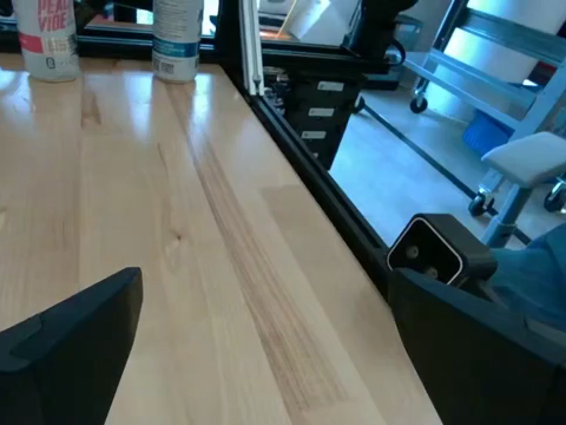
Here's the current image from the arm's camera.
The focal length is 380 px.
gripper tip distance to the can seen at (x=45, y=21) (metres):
0.40
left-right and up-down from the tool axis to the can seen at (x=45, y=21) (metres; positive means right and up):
-0.20, 0.11
